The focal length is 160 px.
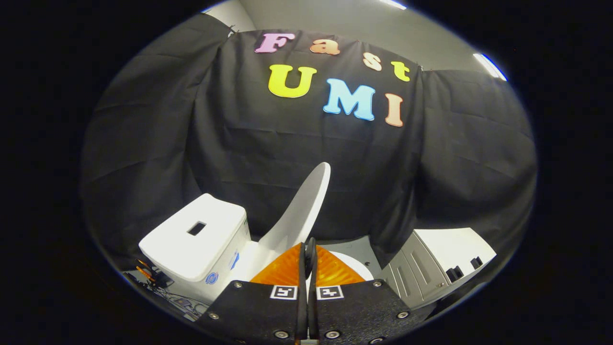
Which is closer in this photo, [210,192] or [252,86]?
[252,86]

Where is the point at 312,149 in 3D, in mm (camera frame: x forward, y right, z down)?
(1005, 9, -218)

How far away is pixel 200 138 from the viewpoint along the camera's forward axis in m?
0.852

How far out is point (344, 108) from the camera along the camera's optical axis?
95.3 centimetres

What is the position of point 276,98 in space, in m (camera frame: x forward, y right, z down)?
(0.900, -0.230, -0.610)

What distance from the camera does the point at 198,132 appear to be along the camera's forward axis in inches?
32.74

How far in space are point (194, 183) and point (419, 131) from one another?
178.3 cm

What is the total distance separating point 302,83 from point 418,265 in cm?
130.8

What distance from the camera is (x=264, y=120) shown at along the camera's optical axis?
927 mm

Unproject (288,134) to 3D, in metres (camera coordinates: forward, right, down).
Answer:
(0.969, -0.146, -0.330)

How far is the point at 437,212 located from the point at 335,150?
0.913 meters

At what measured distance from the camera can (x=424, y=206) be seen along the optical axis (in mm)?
957

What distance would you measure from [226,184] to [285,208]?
1.549ft

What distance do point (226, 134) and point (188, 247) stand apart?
0.911 metres

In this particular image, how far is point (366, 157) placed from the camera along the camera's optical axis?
1.064m

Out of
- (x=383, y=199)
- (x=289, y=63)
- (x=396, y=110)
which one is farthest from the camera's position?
(x=383, y=199)

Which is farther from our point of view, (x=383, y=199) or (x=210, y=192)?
(x=383, y=199)

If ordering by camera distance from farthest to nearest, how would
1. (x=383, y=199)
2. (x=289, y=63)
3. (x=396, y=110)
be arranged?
(x=383, y=199), (x=396, y=110), (x=289, y=63)

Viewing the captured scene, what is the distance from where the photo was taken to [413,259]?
434 millimetres

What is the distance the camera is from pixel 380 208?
4.047ft

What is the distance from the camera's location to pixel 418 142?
1009mm

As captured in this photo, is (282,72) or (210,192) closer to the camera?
(282,72)

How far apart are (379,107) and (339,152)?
1.687 ft
